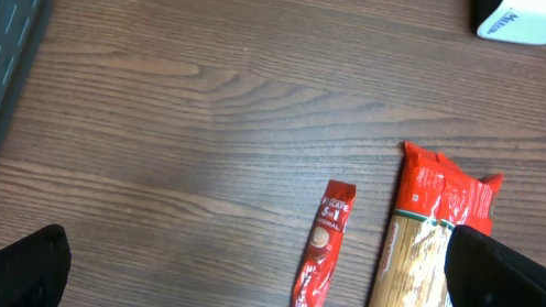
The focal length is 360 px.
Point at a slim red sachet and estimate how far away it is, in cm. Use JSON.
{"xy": [310, 288], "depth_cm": 30.5}
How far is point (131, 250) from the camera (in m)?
0.314
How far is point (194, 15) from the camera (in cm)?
36.6
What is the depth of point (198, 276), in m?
0.312
